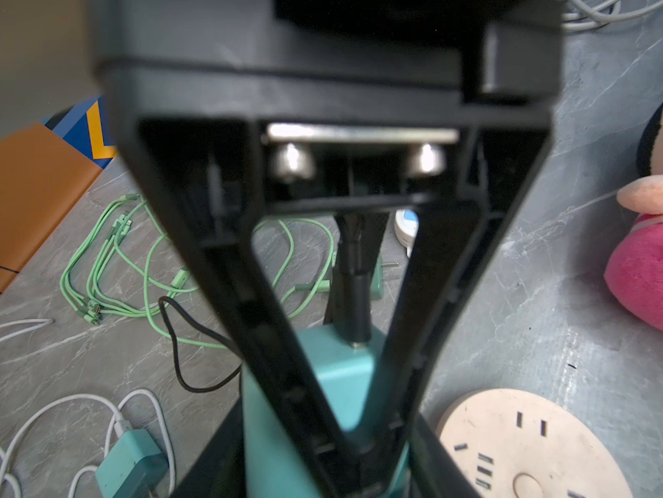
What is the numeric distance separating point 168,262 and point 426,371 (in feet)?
1.183

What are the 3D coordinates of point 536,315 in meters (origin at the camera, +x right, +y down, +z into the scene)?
(0.162, 0.049, 0.225)

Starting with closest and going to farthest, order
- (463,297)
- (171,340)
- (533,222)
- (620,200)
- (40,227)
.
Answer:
(463,297), (620,200), (533,222), (171,340), (40,227)

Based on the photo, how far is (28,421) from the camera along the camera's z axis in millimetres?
287

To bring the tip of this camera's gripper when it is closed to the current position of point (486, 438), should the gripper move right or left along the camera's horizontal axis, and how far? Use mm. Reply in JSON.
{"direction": "right", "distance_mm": 100}

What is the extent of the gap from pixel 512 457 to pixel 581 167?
0.795 feet

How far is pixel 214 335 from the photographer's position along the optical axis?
28.4 cm

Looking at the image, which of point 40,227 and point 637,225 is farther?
point 40,227

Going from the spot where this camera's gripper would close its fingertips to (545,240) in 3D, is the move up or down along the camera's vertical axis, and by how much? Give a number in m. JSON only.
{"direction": "up", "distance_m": 0.056}

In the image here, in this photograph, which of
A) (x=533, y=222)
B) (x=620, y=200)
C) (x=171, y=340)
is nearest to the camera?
(x=620, y=200)

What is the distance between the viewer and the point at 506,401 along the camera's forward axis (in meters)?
0.185

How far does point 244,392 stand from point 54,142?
58.6 cm

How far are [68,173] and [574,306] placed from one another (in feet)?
2.277

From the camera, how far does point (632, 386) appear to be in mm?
195

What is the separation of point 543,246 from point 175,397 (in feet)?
1.191

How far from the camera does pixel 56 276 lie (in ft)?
1.263

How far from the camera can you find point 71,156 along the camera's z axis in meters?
0.453

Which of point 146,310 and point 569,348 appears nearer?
point 569,348

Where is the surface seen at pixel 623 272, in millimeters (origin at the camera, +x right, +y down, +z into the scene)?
(193, 14, 190)

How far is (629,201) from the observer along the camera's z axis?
189 millimetres

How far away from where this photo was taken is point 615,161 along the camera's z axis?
258mm

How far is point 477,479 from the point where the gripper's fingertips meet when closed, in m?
0.144

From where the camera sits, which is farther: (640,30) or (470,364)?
(640,30)

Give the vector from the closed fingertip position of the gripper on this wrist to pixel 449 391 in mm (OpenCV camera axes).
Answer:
(93, 54, 123)

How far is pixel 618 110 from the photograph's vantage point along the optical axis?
0.910 ft

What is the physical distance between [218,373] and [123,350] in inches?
5.03

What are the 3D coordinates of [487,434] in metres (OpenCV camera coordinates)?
(0.098, 0.109, 0.181)
